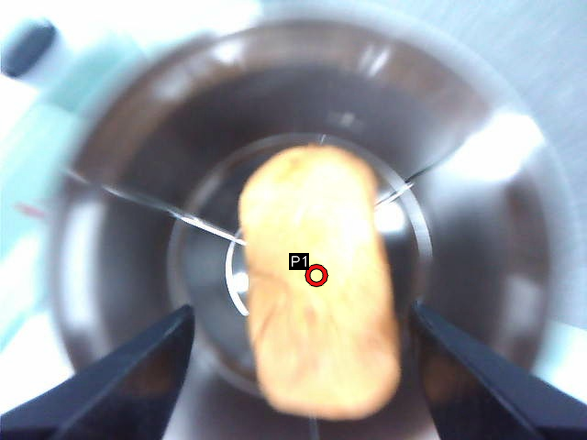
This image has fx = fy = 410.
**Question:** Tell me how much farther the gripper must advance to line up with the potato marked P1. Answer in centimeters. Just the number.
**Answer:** 0.7

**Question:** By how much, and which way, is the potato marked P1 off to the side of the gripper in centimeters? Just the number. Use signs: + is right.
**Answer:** 0.4

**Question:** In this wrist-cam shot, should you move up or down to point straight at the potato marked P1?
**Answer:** up

